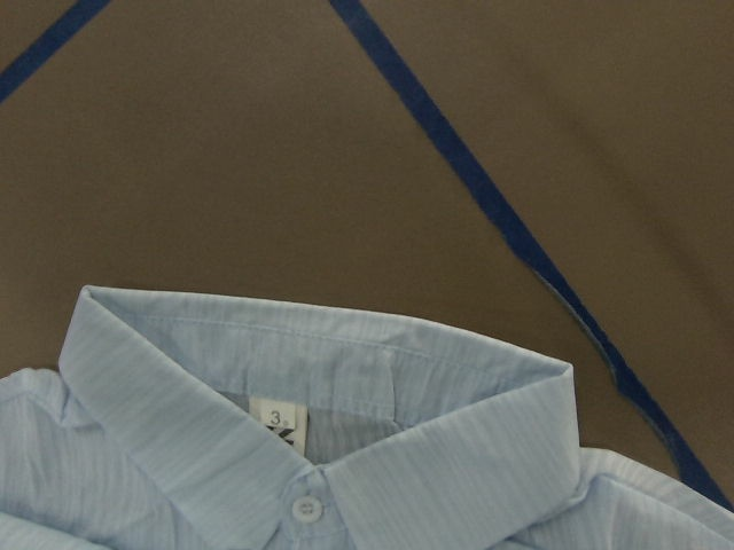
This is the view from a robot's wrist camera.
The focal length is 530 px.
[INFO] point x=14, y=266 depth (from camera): 23.7 centimeters
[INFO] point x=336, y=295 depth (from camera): 22.0 centimeters
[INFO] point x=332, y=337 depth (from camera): 21.6 centimeters
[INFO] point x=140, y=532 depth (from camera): 22.7 centimeters
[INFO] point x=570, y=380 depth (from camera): 19.4 centimeters
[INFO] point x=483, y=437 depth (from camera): 19.5 centimeters
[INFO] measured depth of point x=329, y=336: 21.6 centimeters
